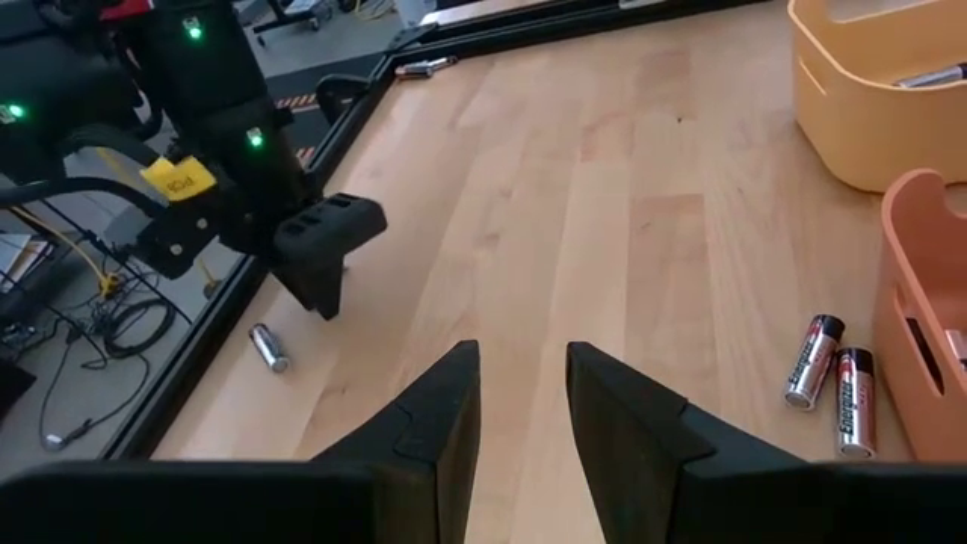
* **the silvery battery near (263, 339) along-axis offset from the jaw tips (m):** 0.224
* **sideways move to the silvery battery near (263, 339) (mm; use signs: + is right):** -176
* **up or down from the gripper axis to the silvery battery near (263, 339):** down
